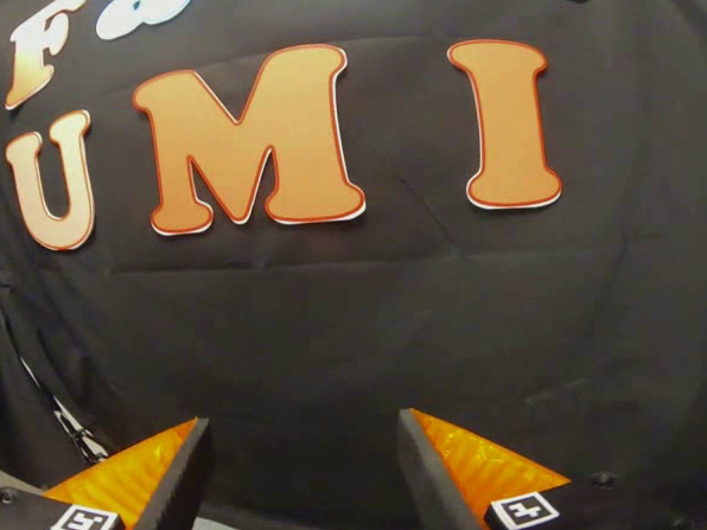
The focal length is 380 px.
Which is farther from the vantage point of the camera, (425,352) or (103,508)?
(425,352)

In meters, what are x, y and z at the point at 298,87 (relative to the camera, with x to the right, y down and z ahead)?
(-0.081, -0.334, 0.558)

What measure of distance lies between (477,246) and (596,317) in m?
0.298

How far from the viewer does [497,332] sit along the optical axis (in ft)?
2.051

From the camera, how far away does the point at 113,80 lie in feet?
1.827

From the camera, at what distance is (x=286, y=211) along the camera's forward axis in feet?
1.983

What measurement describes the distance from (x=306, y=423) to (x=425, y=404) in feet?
0.785

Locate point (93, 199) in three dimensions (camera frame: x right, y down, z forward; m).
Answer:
(-0.507, -0.148, 0.615)

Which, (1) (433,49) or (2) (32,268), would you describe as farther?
(2) (32,268)

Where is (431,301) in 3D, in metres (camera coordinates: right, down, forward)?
(0.129, 0.069, 0.622)

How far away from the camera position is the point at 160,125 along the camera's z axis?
57.4 centimetres

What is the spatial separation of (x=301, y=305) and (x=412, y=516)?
2.352 ft

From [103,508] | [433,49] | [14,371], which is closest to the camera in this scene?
[103,508]

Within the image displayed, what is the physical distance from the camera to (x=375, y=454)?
0.708m

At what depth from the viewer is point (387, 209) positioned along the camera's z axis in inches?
23.48

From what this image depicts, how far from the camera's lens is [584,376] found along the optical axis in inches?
24.86

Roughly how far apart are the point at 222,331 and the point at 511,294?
52.0cm

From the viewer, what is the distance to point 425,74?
1.796 feet

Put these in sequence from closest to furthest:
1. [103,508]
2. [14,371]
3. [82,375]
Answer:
[103,508] < [14,371] < [82,375]

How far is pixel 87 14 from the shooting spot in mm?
516

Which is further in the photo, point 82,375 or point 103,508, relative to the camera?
point 82,375

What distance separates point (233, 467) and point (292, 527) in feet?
1.031

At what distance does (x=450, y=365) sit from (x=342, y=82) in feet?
1.902
